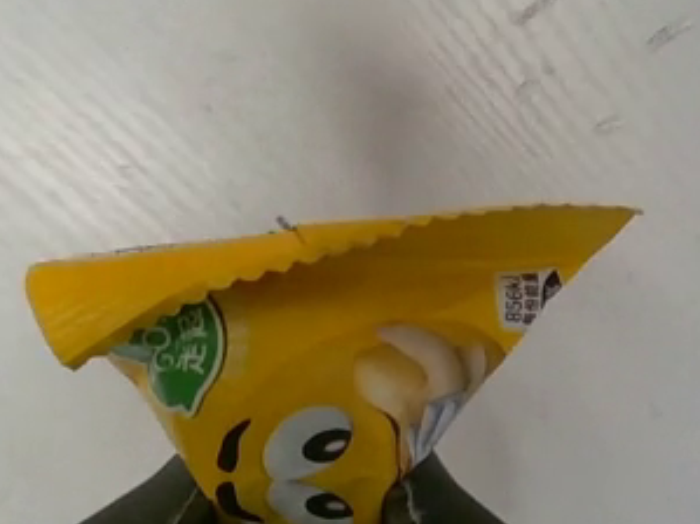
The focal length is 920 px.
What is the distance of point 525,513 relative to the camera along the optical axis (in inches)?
8.02

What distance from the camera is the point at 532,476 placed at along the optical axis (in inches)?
7.91

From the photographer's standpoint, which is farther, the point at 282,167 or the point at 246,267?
the point at 282,167

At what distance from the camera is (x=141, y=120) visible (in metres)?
0.179

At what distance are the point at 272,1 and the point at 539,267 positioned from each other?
90 millimetres

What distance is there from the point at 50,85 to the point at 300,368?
0.102 meters

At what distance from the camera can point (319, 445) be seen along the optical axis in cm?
10.4

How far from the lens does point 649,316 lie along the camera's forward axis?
7.51 inches

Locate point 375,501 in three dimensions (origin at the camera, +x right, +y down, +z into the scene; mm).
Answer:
(3, 28, 107)

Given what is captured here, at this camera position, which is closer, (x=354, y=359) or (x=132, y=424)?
(x=354, y=359)

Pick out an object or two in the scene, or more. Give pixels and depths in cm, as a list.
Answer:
- yellow packet (319,356): 10.3 cm

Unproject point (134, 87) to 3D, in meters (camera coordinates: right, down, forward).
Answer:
(-0.041, -0.033, 0.177)

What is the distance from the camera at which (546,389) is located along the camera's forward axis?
19.5 cm

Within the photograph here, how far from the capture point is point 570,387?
0.195 metres

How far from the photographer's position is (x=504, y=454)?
19.9 cm

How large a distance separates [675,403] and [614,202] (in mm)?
48

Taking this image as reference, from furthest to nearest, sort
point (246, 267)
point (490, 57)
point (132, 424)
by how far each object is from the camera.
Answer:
point (132, 424) → point (490, 57) → point (246, 267)

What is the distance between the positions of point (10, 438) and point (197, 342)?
0.117 meters
